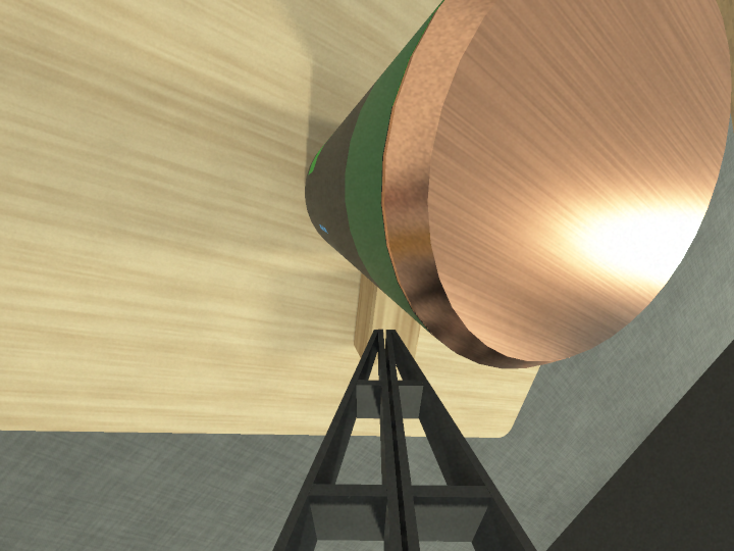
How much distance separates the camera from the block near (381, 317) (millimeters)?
Close to 145 millimeters.
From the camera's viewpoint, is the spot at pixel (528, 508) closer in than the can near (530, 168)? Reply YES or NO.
NO
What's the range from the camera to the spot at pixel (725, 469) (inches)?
Roughly 13.5 inches from the viewpoint.
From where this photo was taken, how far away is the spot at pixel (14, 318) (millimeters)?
That's 120 millimeters.
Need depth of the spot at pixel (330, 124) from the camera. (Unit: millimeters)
About 138 millimeters.
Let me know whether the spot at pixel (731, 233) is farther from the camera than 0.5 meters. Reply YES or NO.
NO
